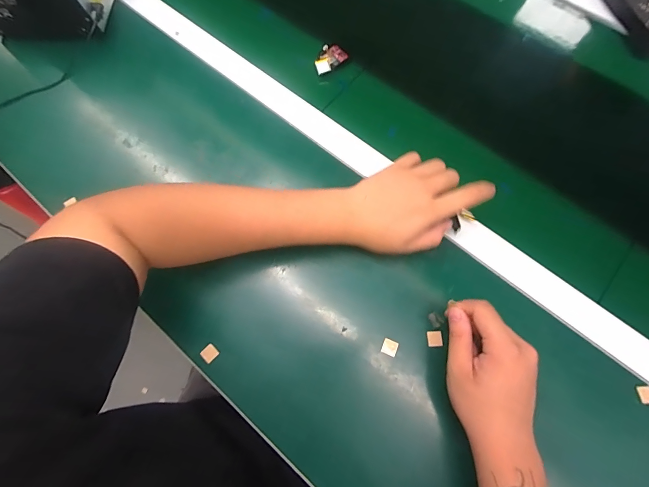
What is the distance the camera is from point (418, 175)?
342 mm

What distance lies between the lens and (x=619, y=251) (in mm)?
394

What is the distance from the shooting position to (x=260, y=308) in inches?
14.86

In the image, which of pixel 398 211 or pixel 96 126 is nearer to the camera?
pixel 398 211

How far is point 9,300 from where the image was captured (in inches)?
7.75

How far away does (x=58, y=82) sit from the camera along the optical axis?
482 mm

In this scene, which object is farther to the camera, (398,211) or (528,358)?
(398,211)

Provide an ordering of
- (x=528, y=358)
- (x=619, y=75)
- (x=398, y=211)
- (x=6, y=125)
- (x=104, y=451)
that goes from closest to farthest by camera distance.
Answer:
(x=104, y=451) < (x=528, y=358) < (x=398, y=211) < (x=6, y=125) < (x=619, y=75)

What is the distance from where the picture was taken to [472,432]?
0.957 ft

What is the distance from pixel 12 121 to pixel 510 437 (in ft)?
2.342

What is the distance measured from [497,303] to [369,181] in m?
0.208

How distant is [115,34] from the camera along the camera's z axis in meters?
0.482

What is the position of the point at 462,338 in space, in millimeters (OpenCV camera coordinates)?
(128, 88, 308)

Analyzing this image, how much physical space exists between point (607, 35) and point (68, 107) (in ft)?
2.710

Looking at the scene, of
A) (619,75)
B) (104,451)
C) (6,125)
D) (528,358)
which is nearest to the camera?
(104,451)

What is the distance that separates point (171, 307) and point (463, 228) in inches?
13.69

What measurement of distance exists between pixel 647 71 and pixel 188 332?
736mm

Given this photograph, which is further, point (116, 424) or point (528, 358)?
point (528, 358)

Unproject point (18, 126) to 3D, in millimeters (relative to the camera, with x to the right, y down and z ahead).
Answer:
(-439, -169, 461)

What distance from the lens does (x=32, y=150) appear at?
0.454m

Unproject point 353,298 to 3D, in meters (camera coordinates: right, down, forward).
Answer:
(0.035, 0.065, 0.391)

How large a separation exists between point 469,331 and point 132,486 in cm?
27.8

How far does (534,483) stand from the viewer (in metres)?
0.273
